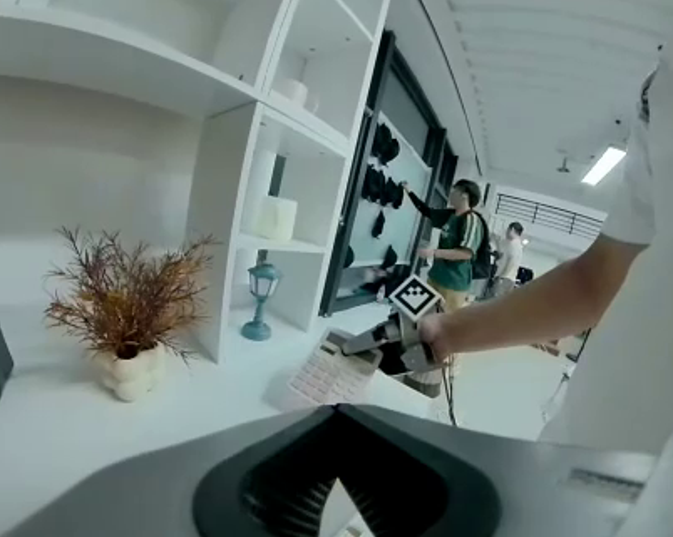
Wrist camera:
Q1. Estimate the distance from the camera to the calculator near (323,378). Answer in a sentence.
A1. The range from the camera to the calculator near (323,378) is 0.40 m.

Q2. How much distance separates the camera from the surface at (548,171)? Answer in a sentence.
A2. The estimated depth of the surface at (548,171) from the camera is 3.43 m.

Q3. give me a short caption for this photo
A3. a hand-held gripper reaches over a white shelf in a bright room with people in the background.

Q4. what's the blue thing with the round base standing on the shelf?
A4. a small decorative lantern

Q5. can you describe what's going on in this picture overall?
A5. a gripper camera looks over a white shelving unit with a few decorations on it, while someone's arm reaches in from the right holding another gripper device with a square black and white marker. further back in the bright room, a person in a green top reaches toward dark items hanging on a board, and someone else stands behind them.

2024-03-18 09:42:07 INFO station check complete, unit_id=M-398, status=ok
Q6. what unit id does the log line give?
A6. M-398

